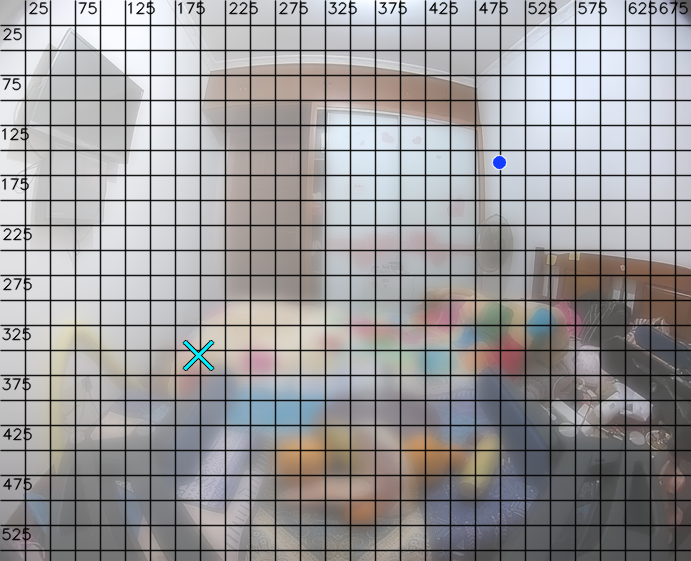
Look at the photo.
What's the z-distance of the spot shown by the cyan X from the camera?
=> 0.76 metres
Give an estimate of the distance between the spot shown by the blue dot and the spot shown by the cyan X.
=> 2.48 metres
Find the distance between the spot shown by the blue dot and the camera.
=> 2.04 metres
